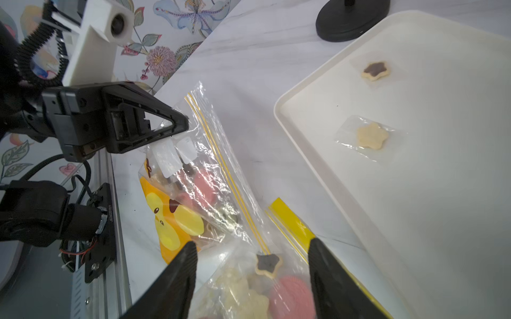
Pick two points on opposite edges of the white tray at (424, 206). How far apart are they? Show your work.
Actual span: about 31.8 cm
Opposite edges: (392, 14), (392, 284)
Apparent span = 284 - 14 = 270 px
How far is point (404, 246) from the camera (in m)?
0.158
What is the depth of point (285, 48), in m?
0.361
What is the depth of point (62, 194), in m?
0.322
